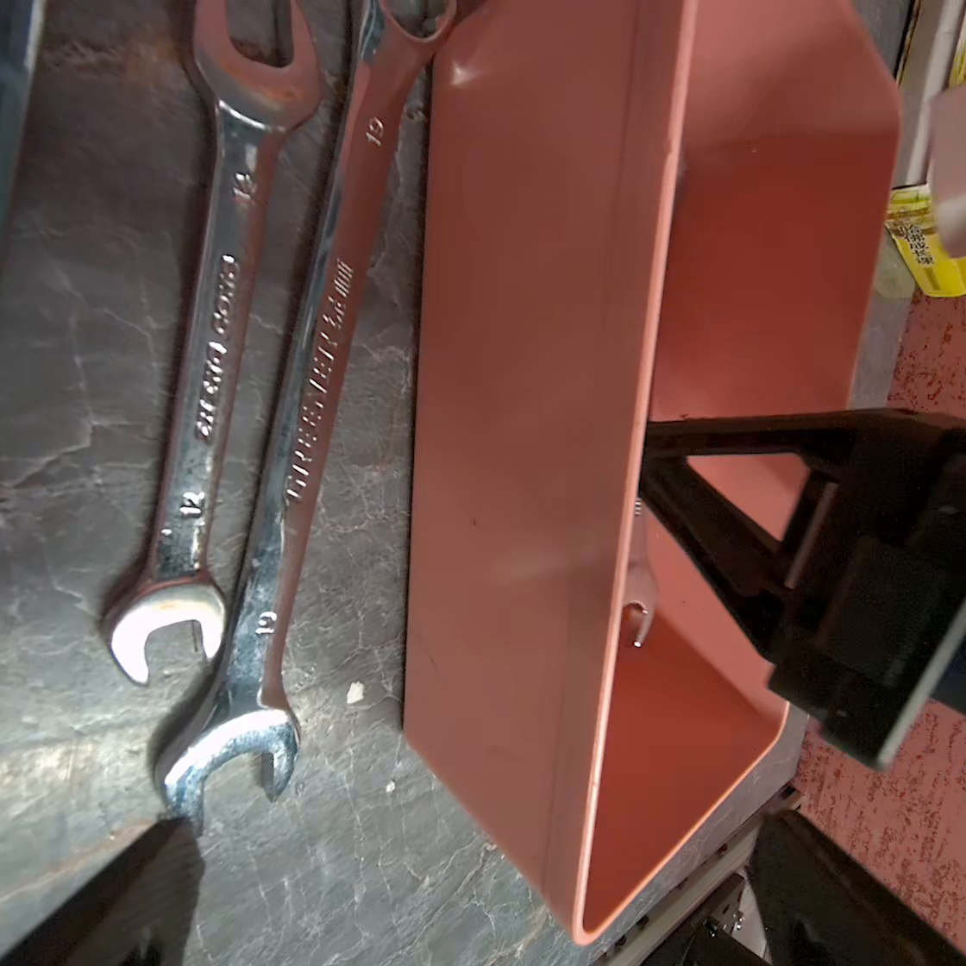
**Gripper-frame vertical error to the salmon-pink storage box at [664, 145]?
[A] 9.7 centimeters up
[B] 9.7 centimeters down**
A

**Please estimate how far the salmon-pink storage box lies ahead of the gripper tips along its pointing axis.
[A] 4.6 centimeters
[B] 6.8 centimeters**
B

**how far sideways is the salmon-pink storage box from the tool tip
[A] 3.7 centimeters to the right
[B] 3.7 centimeters to the left**
A

